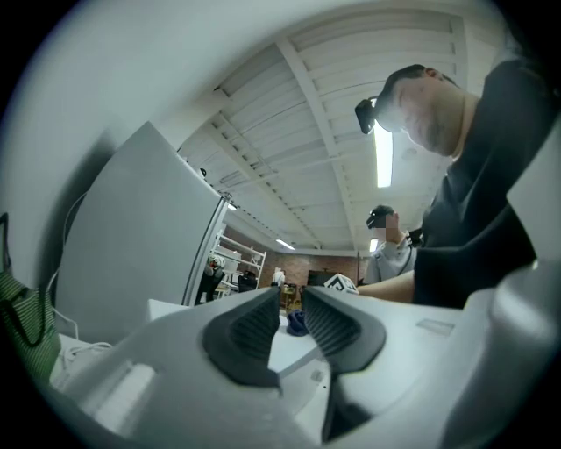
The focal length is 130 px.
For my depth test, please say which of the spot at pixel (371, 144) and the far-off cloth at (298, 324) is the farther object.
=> the spot at pixel (371, 144)
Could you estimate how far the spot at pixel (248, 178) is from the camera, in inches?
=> 92.7 in
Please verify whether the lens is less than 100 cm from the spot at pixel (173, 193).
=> yes
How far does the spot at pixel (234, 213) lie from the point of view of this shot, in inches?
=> 149.8 in
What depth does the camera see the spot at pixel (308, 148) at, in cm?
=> 178.4 cm
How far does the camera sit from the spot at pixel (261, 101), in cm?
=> 125.5 cm
